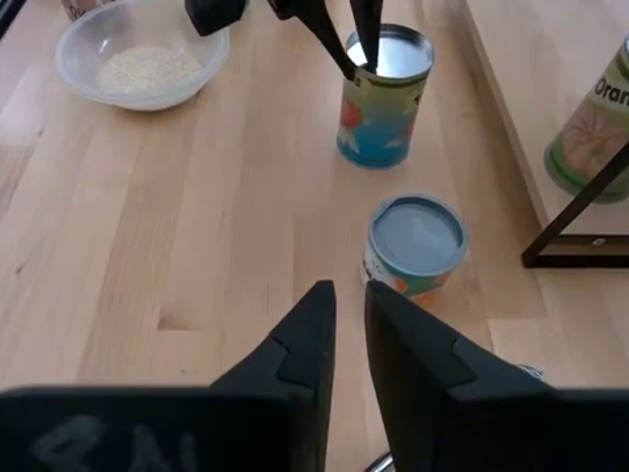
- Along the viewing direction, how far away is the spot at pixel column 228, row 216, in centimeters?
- Around 34.9 centimeters
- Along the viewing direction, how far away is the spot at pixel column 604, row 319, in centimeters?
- Around 31.5 centimeters
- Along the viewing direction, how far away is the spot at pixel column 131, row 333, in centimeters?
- Around 29.2 centimeters
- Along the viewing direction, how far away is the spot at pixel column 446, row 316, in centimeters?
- Around 31.0 centimeters
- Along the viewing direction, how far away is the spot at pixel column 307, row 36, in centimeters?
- Around 48.9 centimeters
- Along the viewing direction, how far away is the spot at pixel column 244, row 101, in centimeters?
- Around 42.4 centimeters
